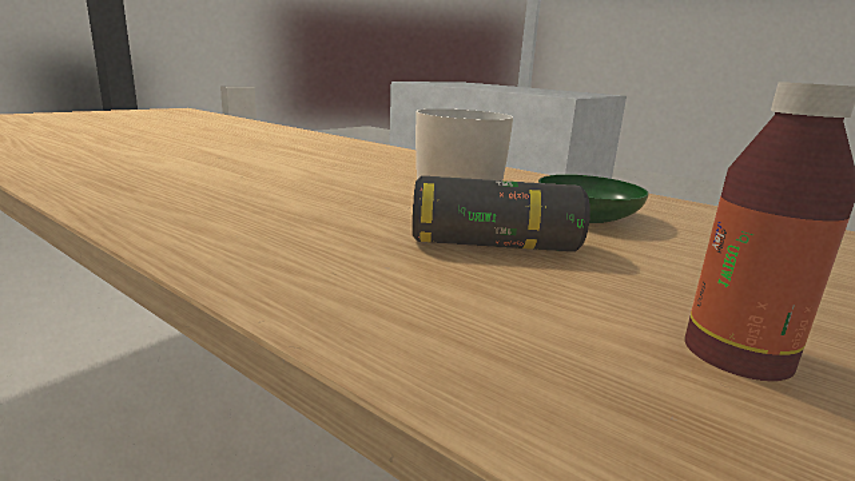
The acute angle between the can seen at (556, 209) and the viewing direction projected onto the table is 88 deg.
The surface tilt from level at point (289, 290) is 0 deg.
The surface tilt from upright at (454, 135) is 2 deg.
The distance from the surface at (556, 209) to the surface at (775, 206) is 16.4 centimeters.
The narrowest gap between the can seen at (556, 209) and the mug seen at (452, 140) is 7.0 centimeters.
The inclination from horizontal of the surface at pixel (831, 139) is 64 deg.
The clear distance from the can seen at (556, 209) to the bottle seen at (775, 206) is 10.7 centimeters.
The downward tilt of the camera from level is 19 deg.
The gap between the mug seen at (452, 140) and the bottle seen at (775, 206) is 25.1 centimeters.
